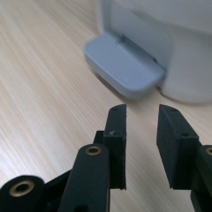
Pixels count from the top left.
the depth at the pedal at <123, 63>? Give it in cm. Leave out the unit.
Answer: 15.4
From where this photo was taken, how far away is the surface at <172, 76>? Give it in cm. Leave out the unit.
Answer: 14.2
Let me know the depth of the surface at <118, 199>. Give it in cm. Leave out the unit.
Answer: 13.0
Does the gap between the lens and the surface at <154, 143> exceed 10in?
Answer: No.
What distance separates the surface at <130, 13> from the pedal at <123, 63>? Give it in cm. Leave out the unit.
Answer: 3.8
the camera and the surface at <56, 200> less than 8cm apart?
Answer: Yes.
